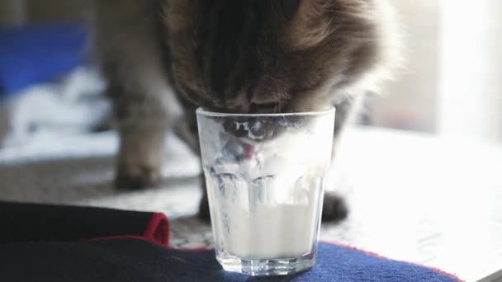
In real life, the glass base at pixel (x=266, y=265) is about 6 cm long.
The length of the glass rim at pixel (x=290, y=114) is about 9 cm.
The width across the clear glass at pixel (x=266, y=187) works out to 10 cm.
The distance from the camera to the glass base at pixel (x=266, y=265) is 57 cm.
